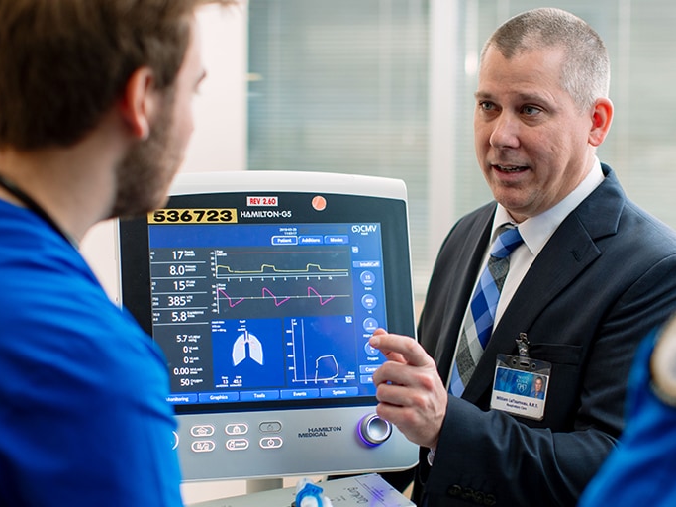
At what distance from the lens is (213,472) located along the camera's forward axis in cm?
150

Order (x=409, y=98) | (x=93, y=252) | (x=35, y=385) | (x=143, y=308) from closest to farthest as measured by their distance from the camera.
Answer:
(x=35, y=385), (x=143, y=308), (x=93, y=252), (x=409, y=98)

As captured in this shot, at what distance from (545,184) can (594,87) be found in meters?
0.27

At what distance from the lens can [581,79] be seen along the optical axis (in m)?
1.80

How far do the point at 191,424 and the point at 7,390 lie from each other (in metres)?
0.73

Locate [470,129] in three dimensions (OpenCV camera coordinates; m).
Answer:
(0.58, -0.54, 3.66)

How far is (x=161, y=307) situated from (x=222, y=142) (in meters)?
2.00

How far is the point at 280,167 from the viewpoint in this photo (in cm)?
393

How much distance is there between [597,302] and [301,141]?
8.14 feet

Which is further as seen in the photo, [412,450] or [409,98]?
[409,98]

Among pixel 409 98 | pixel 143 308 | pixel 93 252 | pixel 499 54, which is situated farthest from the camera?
pixel 409 98

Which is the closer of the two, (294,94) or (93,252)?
(93,252)

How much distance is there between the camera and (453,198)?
367 centimetres

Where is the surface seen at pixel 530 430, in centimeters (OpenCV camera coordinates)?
(34, 32, 150)

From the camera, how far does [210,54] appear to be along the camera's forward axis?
133 inches

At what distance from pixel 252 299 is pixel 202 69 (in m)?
0.54

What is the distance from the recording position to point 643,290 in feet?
5.08

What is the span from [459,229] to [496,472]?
29.3 inches

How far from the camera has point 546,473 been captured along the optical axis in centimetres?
146

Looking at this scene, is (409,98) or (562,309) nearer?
(562,309)

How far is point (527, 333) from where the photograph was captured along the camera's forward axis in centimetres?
162

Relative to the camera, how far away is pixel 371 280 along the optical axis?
5.13 ft

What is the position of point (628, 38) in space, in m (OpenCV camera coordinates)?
(1.19, -0.88, 3.41)
